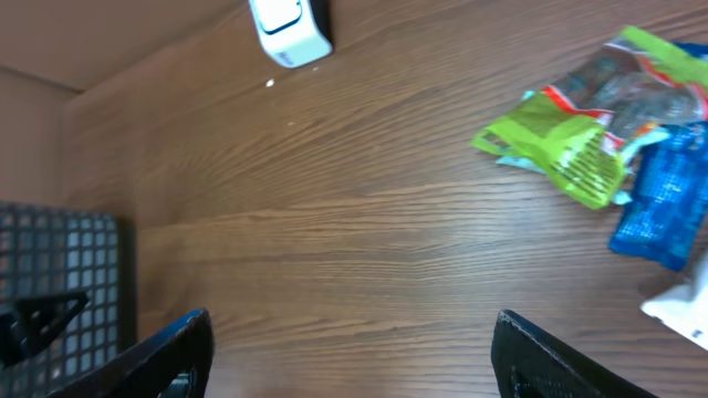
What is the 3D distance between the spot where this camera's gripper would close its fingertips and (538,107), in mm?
322

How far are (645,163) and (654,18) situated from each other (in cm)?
14.5

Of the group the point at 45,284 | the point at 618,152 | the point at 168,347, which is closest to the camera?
the point at 168,347

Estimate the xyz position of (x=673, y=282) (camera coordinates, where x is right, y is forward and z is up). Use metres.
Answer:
(0.288, 0.318, -0.076)

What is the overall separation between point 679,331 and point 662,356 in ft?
0.119

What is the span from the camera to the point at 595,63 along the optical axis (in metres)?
0.335

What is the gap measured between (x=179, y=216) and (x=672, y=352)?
0.716 m

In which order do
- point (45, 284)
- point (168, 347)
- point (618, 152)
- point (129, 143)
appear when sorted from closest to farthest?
point (168, 347)
point (618, 152)
point (45, 284)
point (129, 143)

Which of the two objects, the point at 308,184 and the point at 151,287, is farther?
the point at 151,287

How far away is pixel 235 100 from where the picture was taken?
0.625 metres

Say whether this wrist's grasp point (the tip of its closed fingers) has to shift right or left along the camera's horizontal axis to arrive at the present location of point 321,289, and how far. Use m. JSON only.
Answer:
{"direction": "left", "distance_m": 0.041}

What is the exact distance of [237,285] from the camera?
0.590 metres

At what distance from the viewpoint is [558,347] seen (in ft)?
0.230

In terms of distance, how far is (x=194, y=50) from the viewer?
0.695 metres

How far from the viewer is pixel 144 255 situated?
2.392 ft

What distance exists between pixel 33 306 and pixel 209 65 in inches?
18.23

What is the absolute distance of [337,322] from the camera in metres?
0.488

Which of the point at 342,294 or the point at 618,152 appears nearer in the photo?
the point at 618,152

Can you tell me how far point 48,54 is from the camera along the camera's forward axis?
0.782 meters

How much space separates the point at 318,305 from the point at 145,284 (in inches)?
16.78

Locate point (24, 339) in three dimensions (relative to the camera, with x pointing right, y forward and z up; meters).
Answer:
(-0.374, 0.409, -0.164)

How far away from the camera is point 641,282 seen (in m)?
0.329

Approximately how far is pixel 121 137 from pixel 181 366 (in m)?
0.894

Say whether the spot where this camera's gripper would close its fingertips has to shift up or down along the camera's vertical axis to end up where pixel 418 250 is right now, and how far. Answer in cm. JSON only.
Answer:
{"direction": "down", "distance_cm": 3.0}

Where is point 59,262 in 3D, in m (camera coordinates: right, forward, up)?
(-0.501, 0.610, -0.112)

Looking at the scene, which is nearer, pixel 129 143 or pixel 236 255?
pixel 236 255

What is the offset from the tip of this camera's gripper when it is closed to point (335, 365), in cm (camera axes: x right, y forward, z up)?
(-2.0, 39.1, -19.3)
